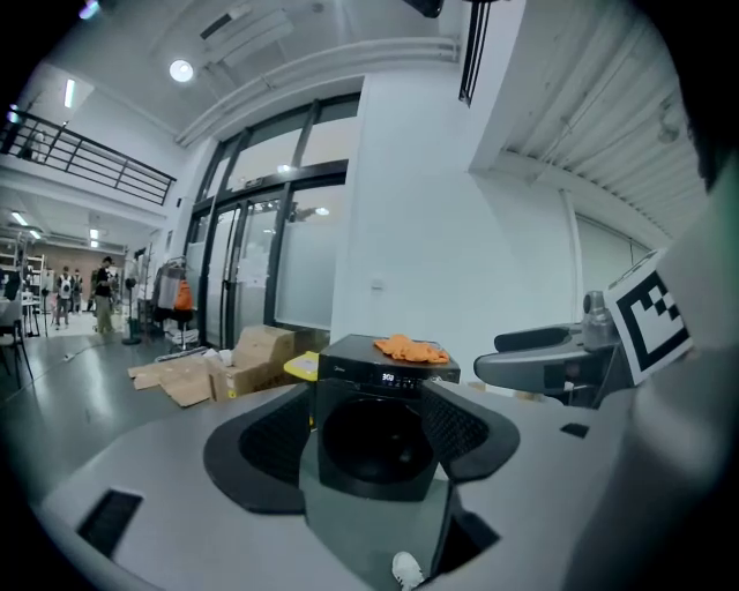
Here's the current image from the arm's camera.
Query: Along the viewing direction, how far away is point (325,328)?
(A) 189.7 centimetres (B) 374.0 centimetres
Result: A
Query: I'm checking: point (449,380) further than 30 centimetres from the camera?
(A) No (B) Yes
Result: B
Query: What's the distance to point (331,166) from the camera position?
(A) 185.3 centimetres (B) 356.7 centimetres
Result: A
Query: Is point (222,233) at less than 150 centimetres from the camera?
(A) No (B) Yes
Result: A
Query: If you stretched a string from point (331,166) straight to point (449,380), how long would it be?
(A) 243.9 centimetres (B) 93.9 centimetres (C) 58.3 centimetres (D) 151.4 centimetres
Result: A
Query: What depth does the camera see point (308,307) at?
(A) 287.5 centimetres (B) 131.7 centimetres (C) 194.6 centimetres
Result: C
